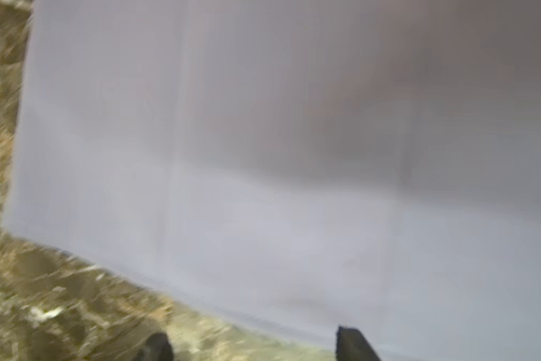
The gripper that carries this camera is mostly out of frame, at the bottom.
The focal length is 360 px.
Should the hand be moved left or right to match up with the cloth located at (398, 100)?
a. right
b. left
a
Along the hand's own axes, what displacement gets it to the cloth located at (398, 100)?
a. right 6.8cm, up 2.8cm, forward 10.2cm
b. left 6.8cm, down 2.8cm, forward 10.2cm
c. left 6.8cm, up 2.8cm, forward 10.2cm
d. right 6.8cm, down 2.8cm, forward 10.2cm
a
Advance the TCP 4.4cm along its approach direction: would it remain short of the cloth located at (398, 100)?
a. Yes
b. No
a
